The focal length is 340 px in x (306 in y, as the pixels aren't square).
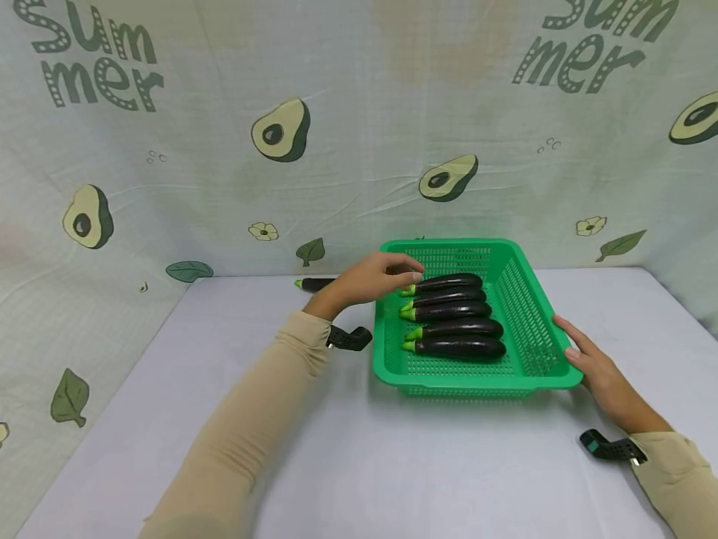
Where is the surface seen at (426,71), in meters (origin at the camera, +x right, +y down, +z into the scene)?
(0.087, -0.284, 0.439)

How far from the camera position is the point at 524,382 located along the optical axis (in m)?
0.413

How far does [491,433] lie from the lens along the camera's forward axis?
464 mm

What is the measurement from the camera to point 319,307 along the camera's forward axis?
1.425 ft

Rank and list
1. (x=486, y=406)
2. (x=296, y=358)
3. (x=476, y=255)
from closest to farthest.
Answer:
1. (x=296, y=358)
2. (x=486, y=406)
3. (x=476, y=255)

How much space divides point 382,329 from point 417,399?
128mm

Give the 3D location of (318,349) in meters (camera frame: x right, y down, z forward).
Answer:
(-0.049, 0.107, 0.415)

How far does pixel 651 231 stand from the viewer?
2.076 feet

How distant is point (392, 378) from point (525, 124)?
44.1cm

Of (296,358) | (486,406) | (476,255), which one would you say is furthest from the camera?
(476,255)

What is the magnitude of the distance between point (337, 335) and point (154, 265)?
1.507 ft

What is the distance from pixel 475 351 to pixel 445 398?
106mm

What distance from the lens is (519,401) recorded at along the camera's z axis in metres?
0.496

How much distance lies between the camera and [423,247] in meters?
0.685

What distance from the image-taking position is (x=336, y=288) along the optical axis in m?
0.445

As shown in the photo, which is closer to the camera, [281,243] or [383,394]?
[383,394]

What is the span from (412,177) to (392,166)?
42 millimetres

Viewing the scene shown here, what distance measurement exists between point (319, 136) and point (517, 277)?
0.425m

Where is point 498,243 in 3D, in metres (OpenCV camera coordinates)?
(0.268, -0.054, 0.644)

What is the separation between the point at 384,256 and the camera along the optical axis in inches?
18.94

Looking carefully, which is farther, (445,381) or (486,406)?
(486,406)

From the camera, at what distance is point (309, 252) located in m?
0.724
